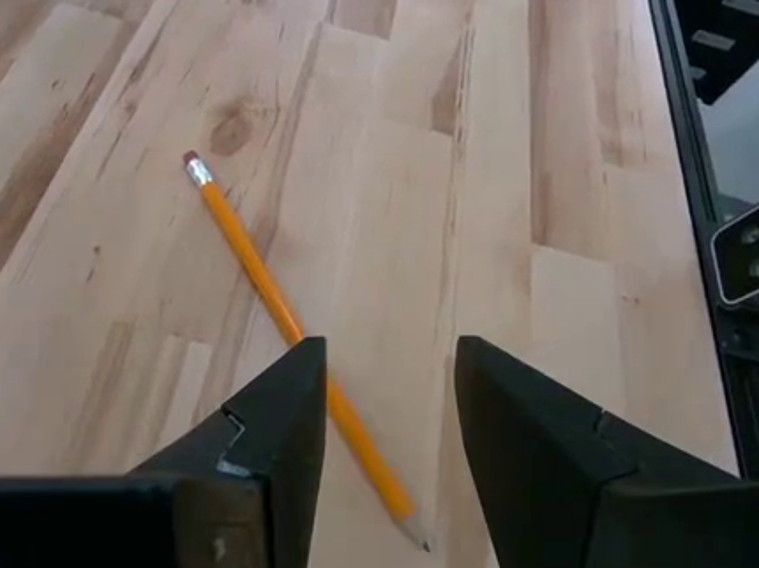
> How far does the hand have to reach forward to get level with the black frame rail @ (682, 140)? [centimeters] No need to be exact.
25 cm
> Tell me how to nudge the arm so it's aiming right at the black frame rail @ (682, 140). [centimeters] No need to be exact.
19 cm to the right; 1 cm up
